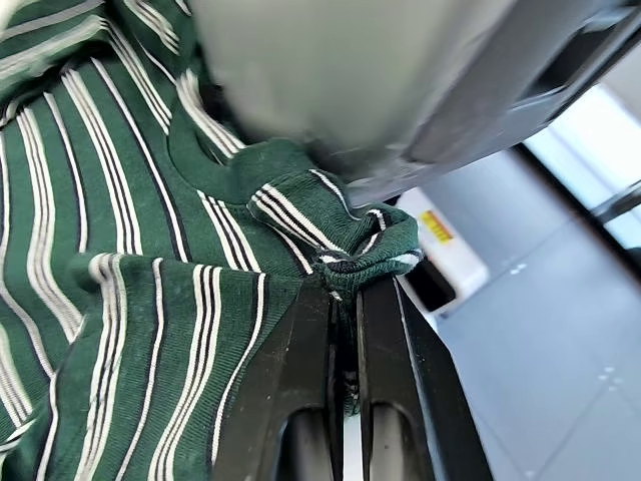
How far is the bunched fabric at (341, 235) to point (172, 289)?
Just about 7.0 cm.

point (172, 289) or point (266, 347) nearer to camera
Pretty sure it's point (266, 347).

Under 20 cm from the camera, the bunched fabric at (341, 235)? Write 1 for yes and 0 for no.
1

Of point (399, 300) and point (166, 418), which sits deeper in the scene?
Point (166, 418), I'd say.

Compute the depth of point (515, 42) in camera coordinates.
Maybe 11.2 cm.

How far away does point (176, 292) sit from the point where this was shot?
The depth is 11.7 cm.

